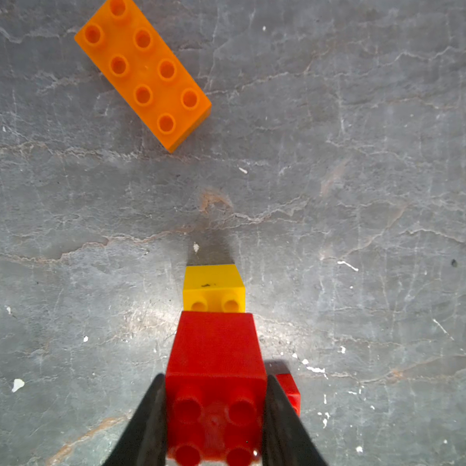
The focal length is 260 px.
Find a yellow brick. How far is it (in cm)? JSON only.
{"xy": [214, 292], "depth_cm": 12.9}
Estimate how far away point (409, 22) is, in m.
0.146
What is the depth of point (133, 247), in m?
0.161
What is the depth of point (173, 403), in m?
0.080
